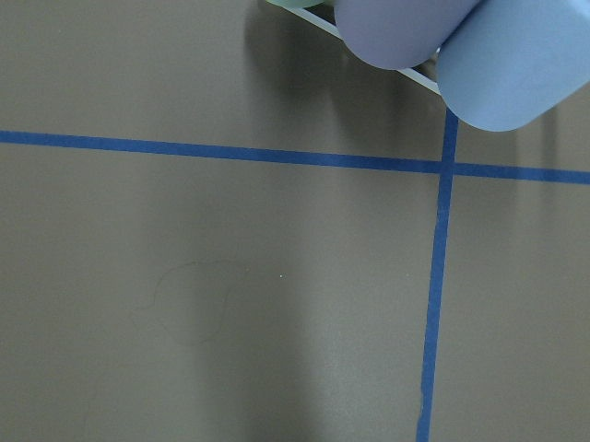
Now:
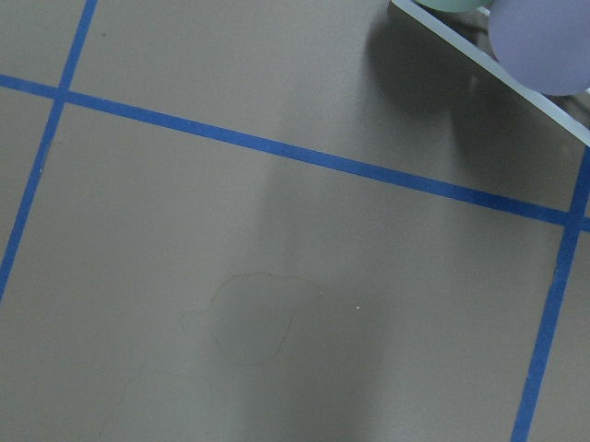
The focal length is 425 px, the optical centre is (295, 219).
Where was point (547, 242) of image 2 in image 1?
[427, 190]
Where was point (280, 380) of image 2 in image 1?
[227, 350]
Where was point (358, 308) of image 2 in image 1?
[281, 276]
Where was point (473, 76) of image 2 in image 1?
[343, 54]
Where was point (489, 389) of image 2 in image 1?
[399, 320]
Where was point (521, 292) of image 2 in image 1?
[412, 236]
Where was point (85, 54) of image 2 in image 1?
out of view
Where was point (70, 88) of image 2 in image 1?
out of view
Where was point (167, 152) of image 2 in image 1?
[83, 171]
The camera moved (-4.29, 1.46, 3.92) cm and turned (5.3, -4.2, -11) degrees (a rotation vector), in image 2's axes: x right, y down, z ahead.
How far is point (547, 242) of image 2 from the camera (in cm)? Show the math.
In image 1: (427, 190)
Lens distortion: small
Without the rotation = (427, 190) rotated by (-5.3, 4.2, 11) degrees = (461, 258)
Parallax in x = 461 - 547 = -86 px
Pixels from centre = 461 - 295 = 166 px
Depth = (focal length * move right - pixels from centre * move ahead) / parallax = (425 * (-4.29) - 166 * 3.92) / (-86) = (-1823.25 - 650.72) / (-86) = -2473.97 / (-86) = 28.8 cm
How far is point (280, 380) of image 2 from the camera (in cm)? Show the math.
In image 1: (227, 350)
Lens distortion: small
Without the rotation = (227, 350) rotated by (-5.3, 4.2, 11) degrees = (229, 379)
Parallax in x = 229 - 280 = -51 px
Pixels from centre = 229 - 295 = -66 px
Depth = (focal length * move right - pixels from centre * move ahead) / parallax = (425 * (-4.29) - (-66) * 3.92) / (-51) = (-1823.25 - (-258.72)) / (-51) = -1564.53 / (-51) = 30.7 cm
